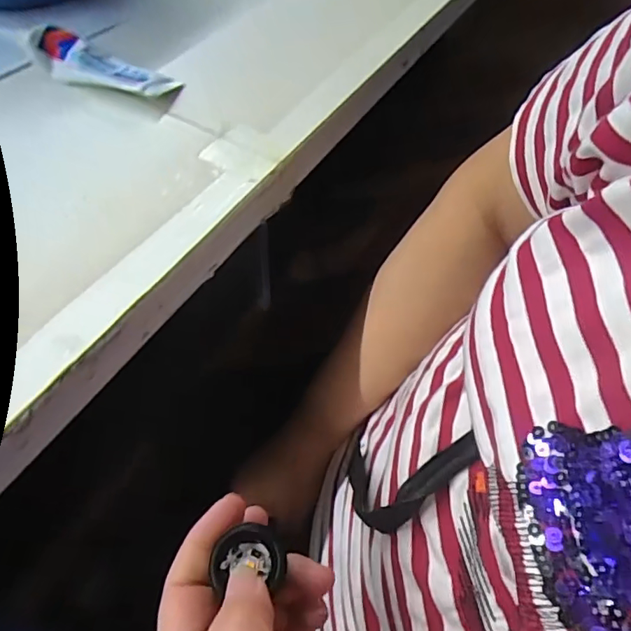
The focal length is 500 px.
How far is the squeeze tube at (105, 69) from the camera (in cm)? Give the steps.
Edges: (30, 34), (165, 95)
Real size ≈ 10.5 cm
Apparent size = sqrt((165 - 30)^2 + (95 - 34)^2) = 148 px
Depth = focal length * real size / apparent size = 500 * 10.5 / 148 = 35.5 cm
